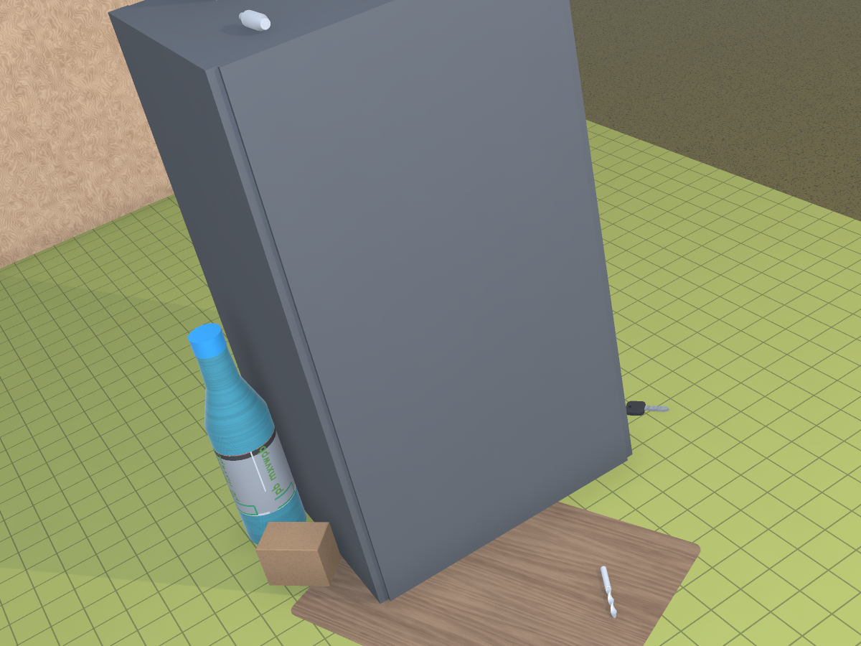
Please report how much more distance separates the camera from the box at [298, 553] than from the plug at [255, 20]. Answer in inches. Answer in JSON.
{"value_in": 9.4}

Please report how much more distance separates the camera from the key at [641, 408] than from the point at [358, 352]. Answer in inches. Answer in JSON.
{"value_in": 10.5}

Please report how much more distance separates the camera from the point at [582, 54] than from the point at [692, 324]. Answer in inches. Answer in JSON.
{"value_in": 95.0}

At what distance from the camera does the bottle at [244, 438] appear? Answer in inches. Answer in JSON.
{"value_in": 39.8}

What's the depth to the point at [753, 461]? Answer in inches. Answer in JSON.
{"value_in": 40.9}

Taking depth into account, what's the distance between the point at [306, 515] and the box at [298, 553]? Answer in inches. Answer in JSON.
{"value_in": 4.3}

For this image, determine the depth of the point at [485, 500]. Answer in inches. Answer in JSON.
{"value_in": 39.3}

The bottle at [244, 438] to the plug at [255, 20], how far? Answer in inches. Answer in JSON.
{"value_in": 15.8}

